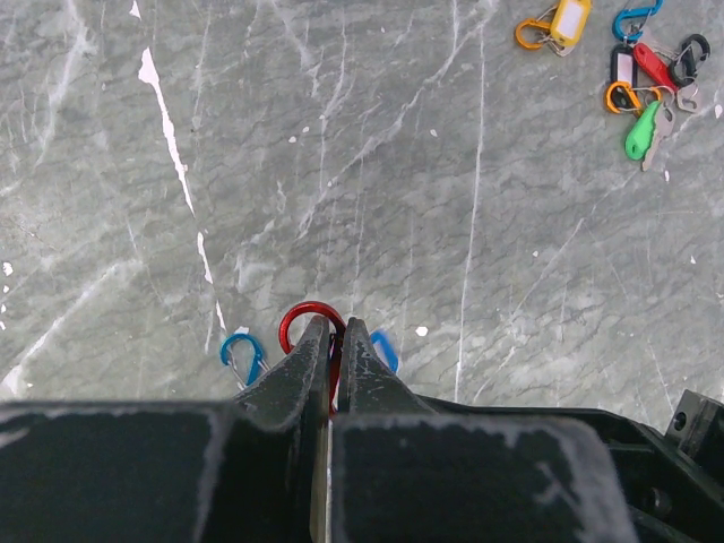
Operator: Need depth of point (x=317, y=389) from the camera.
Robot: The camera is 8.7 cm from point (x=317, y=389).
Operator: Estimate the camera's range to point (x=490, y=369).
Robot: Close to 29.4 cm.
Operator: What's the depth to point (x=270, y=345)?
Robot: It's 26.5 cm away.
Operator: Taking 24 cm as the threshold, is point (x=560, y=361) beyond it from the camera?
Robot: Yes
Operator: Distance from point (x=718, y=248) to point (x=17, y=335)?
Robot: 47.8 cm or so.
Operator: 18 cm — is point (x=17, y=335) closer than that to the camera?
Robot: No
